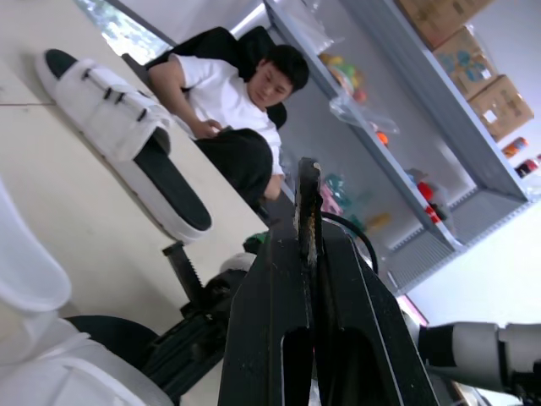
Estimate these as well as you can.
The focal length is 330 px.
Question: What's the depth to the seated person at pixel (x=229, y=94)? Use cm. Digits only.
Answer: 117.3

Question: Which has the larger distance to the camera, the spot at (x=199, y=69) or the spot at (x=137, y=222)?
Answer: spot at (x=199, y=69)

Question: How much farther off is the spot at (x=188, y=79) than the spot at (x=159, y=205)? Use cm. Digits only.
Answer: 75.0

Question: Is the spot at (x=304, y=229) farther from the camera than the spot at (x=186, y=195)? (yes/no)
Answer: No

